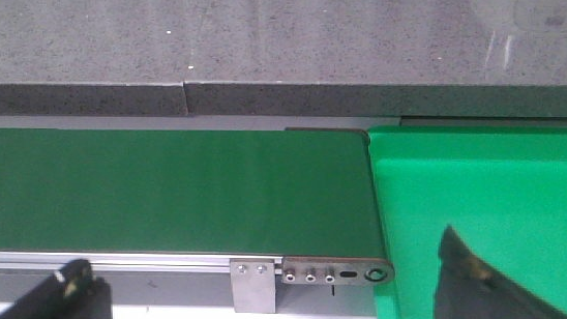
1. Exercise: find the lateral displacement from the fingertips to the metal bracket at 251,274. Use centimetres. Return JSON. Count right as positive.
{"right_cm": -1.0}
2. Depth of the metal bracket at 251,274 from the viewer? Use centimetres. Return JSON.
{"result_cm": 38.5}
